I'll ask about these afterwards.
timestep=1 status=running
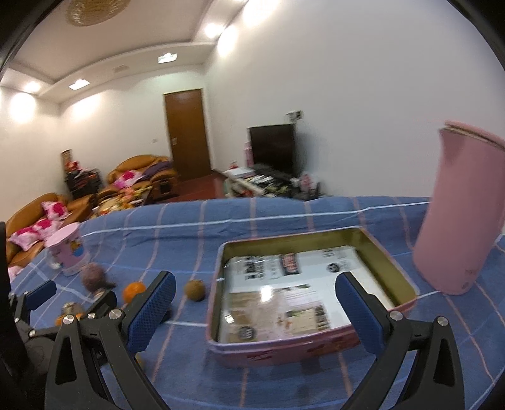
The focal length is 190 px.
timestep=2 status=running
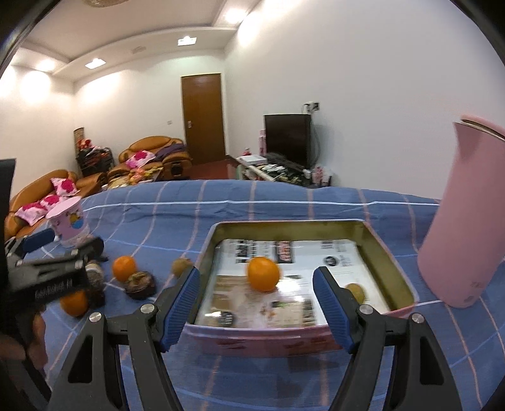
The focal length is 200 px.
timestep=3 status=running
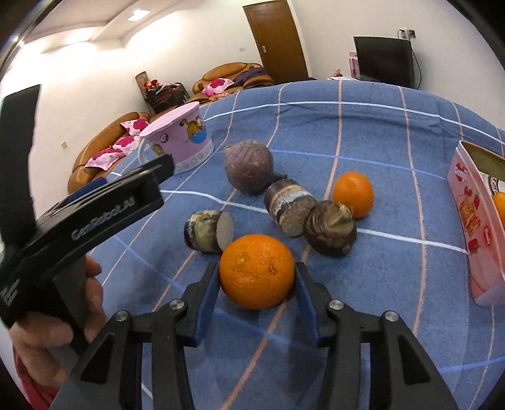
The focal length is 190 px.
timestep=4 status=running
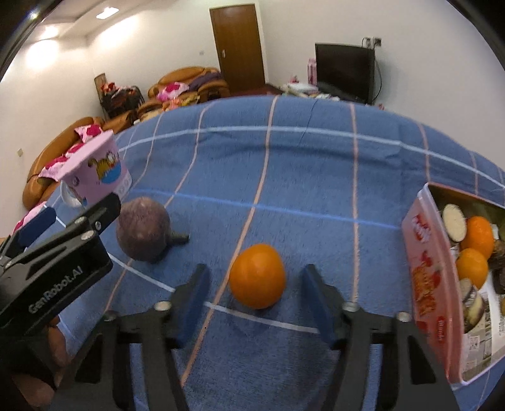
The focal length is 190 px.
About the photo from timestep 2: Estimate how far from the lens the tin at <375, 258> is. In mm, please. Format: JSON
{"estimate_mm": 193}
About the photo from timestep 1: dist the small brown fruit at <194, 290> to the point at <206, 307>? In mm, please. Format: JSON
{"estimate_mm": 26}
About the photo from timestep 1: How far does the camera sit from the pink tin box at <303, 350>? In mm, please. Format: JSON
{"estimate_mm": 129}
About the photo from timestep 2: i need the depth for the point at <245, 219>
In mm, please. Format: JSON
{"estimate_mm": 294}
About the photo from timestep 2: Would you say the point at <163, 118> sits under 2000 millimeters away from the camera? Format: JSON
{"estimate": false}
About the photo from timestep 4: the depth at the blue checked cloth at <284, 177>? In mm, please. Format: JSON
{"estimate_mm": 184}
